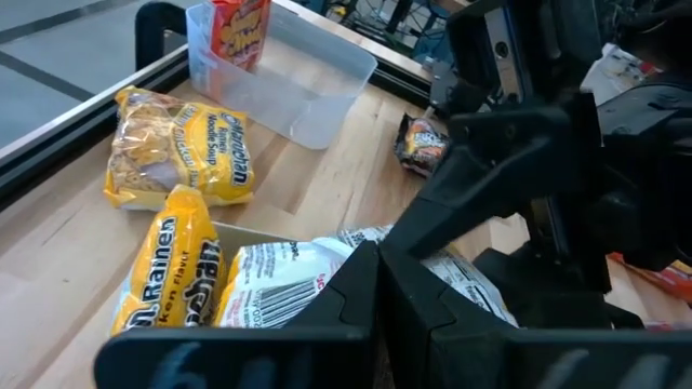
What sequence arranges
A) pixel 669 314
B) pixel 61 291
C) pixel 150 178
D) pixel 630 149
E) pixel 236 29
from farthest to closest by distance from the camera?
pixel 669 314 → pixel 236 29 → pixel 150 178 → pixel 61 291 → pixel 630 149

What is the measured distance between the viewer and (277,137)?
1.323 ft

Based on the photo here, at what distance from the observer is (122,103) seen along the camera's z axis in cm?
30.8

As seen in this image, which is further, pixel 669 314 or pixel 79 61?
pixel 79 61

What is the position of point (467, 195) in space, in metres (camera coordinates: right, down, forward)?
(0.043, -0.001, 0.126)

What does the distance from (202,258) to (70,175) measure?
0.200 m

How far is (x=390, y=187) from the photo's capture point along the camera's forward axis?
41.8 centimetres

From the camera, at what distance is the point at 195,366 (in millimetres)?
36

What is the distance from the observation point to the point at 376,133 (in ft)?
1.597

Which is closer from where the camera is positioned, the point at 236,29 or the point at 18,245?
the point at 18,245

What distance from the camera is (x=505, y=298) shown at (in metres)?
0.142

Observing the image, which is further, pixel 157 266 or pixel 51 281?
pixel 51 281

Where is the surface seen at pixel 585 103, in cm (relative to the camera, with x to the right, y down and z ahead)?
(8.5, -3.4, 12.5)

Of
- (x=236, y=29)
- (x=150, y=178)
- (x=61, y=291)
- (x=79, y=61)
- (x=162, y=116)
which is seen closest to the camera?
(x=61, y=291)

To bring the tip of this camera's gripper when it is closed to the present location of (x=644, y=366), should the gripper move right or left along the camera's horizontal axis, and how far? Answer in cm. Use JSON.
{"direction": "right", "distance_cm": 2.1}

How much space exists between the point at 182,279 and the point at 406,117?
1.342 feet

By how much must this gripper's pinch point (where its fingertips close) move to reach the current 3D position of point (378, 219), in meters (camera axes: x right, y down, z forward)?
(0.023, 0.005, 0.265)

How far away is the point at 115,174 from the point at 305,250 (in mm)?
206

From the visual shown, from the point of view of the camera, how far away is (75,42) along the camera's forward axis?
1.725 meters

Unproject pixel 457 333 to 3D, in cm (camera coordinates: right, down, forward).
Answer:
(1.8, 2.2, 5.6)

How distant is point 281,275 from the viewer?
0.112 m

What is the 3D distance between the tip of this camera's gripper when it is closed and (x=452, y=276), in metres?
0.029

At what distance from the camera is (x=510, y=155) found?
12.8 centimetres

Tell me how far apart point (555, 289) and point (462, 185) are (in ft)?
0.189

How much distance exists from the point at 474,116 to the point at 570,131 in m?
0.038

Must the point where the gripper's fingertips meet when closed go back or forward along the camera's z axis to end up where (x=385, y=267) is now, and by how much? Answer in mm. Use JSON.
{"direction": "back", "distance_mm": 21}
